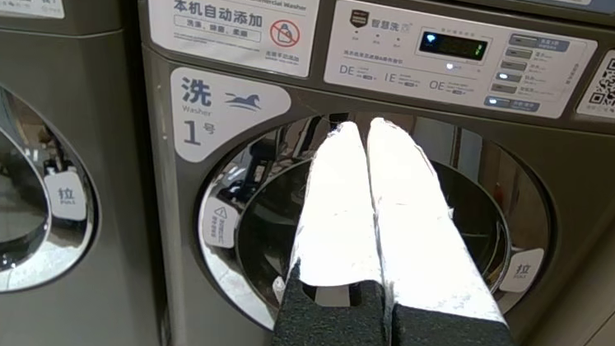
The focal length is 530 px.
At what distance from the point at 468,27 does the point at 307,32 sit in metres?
0.169

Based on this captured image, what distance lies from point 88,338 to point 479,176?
85.7 centimetres

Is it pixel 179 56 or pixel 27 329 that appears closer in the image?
pixel 179 56

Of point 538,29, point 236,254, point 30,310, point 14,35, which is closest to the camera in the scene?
point 538,29

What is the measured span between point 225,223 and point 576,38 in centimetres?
52.5

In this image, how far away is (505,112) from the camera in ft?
2.043

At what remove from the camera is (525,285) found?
2.787 ft

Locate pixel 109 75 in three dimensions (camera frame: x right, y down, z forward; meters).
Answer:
(-0.256, -0.127, 0.702)

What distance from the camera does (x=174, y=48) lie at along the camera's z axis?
2.049 feet

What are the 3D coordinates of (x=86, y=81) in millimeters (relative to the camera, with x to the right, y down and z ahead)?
(-283, -118, 694)

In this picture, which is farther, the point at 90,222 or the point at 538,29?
the point at 90,222

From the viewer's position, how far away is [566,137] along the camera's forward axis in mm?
649

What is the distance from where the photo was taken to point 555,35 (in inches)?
21.76

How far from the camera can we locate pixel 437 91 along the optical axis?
608 mm

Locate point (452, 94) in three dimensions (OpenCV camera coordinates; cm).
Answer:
(16.7, -9.0, 60.9)

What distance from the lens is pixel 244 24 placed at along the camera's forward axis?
1.925 feet

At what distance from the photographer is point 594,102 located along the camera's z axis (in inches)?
24.13

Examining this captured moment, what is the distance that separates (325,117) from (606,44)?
318mm

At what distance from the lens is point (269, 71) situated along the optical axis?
0.621 metres

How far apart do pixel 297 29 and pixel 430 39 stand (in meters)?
0.143

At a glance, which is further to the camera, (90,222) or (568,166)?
(90,222)

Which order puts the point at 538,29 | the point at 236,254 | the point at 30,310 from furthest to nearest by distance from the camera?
the point at 30,310, the point at 236,254, the point at 538,29

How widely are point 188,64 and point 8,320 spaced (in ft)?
2.474
